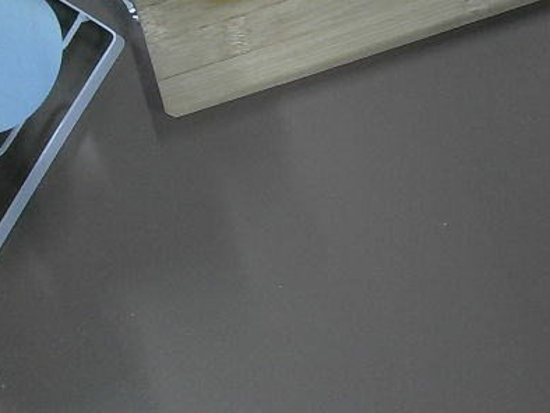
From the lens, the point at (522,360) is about 0.357 m away.
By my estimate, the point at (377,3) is 0.352 m from the camera.
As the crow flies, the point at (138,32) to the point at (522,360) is 0.289 m.
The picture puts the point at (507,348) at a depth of 0.358 m.
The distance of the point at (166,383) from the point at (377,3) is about 0.246 m.
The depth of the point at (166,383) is 0.384 m.
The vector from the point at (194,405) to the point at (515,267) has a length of 0.197 m.
